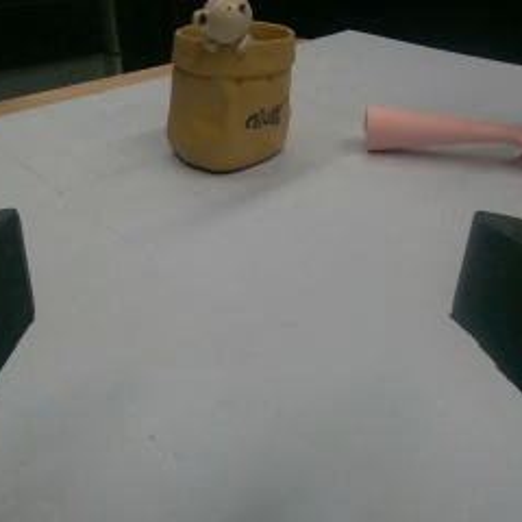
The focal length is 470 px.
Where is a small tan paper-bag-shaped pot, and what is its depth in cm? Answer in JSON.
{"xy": [231, 85], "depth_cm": 27.0}
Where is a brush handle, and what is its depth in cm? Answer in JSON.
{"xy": [396, 129], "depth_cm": 31.9}
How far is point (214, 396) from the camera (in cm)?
16.3
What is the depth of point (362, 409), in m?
0.160
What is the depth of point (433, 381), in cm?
17.0
